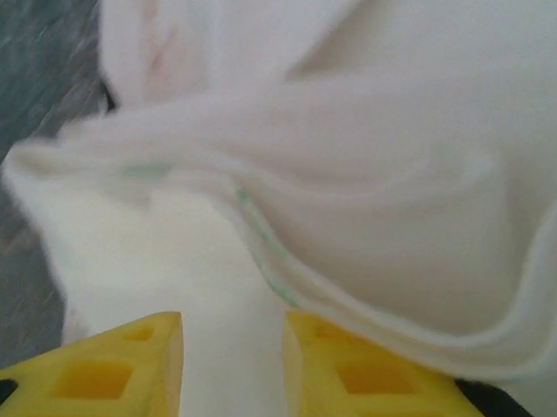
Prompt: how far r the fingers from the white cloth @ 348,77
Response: About 6.0 cm straight-line.

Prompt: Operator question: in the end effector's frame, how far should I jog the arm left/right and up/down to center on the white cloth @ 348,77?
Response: Go 2.5 cm right and 4.7 cm up.

